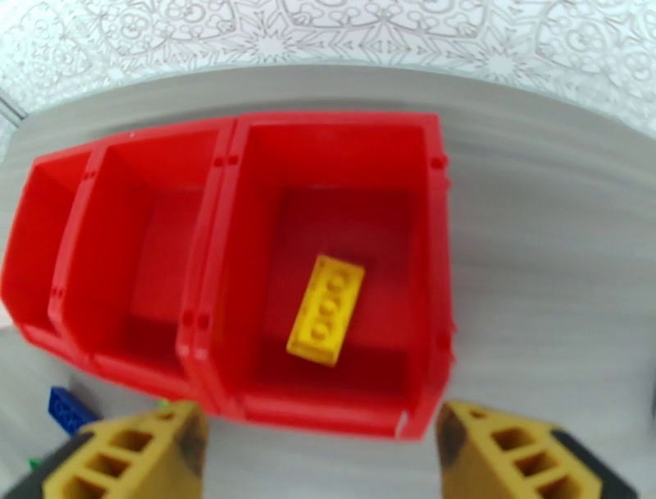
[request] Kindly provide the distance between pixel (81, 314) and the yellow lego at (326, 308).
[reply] Approximately 6.8 inches
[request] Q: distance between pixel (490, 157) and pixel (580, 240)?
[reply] Approximately 4.1 inches
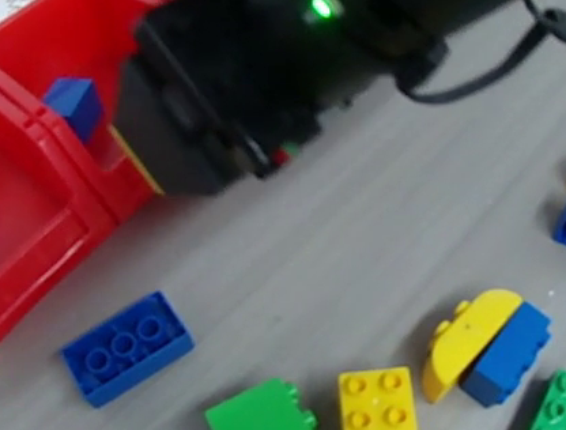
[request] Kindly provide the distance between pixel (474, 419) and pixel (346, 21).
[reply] Approximately 8.4 inches
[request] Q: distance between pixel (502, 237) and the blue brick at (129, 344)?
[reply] Approximately 8.9 inches
